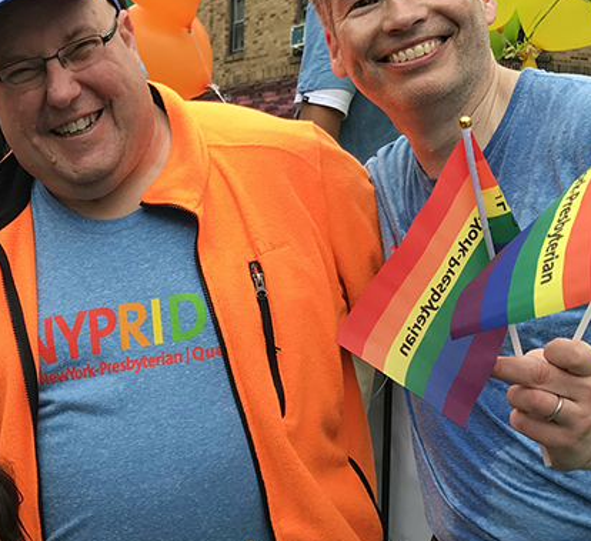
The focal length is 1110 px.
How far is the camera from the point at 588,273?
1.41m

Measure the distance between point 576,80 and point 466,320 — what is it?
1.86 feet

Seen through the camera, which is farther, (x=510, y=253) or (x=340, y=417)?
(x=340, y=417)

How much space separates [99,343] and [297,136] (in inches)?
22.3

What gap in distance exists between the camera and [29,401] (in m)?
1.99

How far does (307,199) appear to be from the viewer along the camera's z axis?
2.13 metres

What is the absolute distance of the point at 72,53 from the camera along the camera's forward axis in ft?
6.70

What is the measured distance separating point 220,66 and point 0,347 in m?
18.3

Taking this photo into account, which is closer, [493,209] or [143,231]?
[493,209]

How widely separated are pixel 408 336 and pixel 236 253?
18.9 inches

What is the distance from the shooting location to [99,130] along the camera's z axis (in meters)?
2.04

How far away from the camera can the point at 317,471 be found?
80.3 inches

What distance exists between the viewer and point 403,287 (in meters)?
1.69

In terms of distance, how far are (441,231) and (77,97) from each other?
761mm

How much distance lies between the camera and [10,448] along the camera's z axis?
200 centimetres

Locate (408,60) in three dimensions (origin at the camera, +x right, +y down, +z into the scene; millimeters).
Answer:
(190, -352, 1908)

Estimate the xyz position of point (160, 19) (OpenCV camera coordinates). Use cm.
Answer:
(-68, -126, 563)

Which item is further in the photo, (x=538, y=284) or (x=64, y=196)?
(x=64, y=196)

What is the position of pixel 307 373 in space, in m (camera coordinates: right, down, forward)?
(0.02, 0.19, 2.02)

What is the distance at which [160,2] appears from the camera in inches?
218

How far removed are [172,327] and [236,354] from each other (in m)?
0.13
